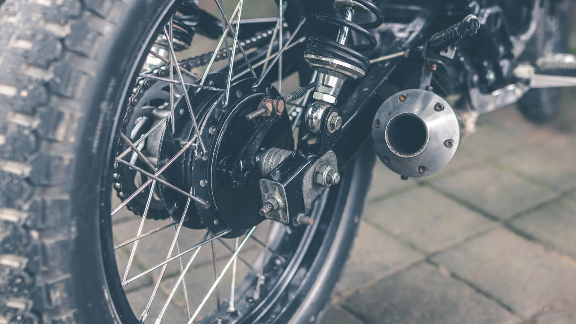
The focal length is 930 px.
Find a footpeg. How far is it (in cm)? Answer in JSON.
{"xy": [558, 71], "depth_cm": 134.1}
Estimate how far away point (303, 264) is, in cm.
112.5
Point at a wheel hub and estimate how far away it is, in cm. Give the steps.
Position in the image: (218, 157)
Edge pixels: (205, 227), (233, 84)
Apparent size = √((233 - 205)² + (227 - 84)²) = 146 px
Real size ≈ 15.0 cm
Depth = focal length · real size / apparent size = 930 · 15.0 / 146 = 95.5 cm
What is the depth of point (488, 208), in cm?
148.7
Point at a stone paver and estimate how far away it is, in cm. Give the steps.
Position in the image: (511, 269)
Edge pixels: (442, 252), (575, 284)
Apparent size = √((575 - 442)² + (284 - 252)²) = 137 px
Real size ≈ 19.2 cm
Depth = focal length · real size / apparent size = 930 · 19.2 / 137 = 130.3 cm
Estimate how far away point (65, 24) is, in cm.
78.7
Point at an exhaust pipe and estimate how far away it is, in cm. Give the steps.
Position in the image: (416, 132)
Edge pixels: (396, 93), (435, 172)
Apparent size = √((435 - 396)² + (172 - 93)²) = 88 px
Real size ≈ 9.7 cm
Depth = focal length · real size / apparent size = 930 · 9.7 / 88 = 102.5 cm
